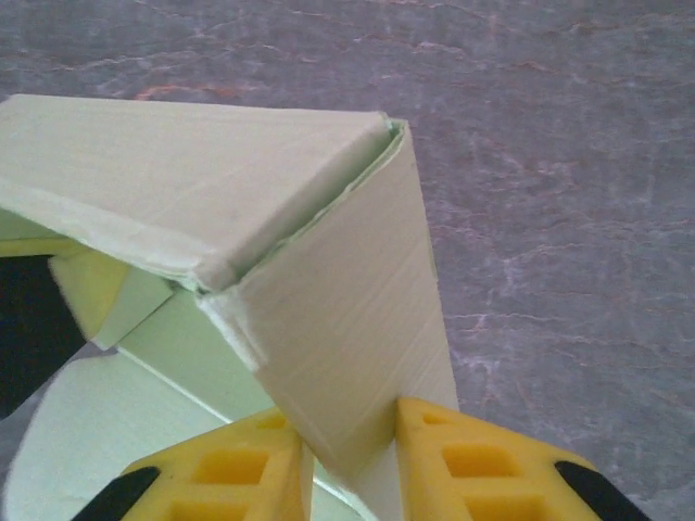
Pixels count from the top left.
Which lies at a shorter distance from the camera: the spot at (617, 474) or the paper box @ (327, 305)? The paper box @ (327, 305), I think.
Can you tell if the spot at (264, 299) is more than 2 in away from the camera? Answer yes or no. yes
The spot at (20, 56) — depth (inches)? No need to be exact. I'd estimate 13 in.
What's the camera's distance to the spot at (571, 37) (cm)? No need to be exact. Approximately 34 cm.
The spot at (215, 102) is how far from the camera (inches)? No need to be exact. The depth is 12 in.
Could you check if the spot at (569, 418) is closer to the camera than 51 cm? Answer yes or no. yes
